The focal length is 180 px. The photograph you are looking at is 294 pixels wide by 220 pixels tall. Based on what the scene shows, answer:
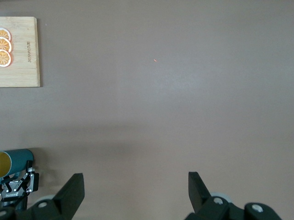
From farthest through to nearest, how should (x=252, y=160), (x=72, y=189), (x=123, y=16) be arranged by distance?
(x=252, y=160) > (x=123, y=16) > (x=72, y=189)

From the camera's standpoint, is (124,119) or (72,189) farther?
(124,119)

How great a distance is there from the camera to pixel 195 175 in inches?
5.34

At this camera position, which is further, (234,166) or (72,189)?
(234,166)

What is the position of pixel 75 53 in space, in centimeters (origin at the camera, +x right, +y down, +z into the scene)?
(-25.6, -20.2, 62.3)

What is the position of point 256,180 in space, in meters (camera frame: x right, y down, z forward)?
(0.408, 0.263, 0.663)

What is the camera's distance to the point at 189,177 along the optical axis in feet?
0.47

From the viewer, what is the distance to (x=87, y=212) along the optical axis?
66.7 cm

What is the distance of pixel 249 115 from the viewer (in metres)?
0.64

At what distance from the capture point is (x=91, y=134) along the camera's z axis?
2.117 ft

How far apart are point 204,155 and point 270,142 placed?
0.25 meters

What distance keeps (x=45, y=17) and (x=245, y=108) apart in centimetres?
77.9

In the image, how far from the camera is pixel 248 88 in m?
0.64

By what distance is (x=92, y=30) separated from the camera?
0.62 meters

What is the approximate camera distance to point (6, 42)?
0.60 m

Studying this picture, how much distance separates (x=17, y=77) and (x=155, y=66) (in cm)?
48.1

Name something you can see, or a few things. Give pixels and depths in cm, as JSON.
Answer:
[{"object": "cup", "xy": [16, 159], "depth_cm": 57.3}]

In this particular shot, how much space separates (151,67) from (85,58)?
0.23 meters
